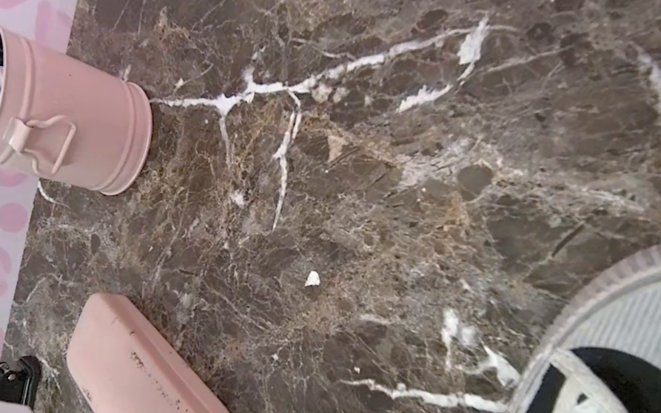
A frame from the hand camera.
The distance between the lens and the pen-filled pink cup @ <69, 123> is 34.3 centimetres.
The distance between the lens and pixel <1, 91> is 30.7 centimetres.
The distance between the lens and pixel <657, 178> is 21.2 centimetres.
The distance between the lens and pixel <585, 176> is 22.6 centimetres.
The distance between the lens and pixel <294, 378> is 28.7 centimetres.
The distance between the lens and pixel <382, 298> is 26.6 centimetres.
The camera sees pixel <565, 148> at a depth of 23.3 centimetres.
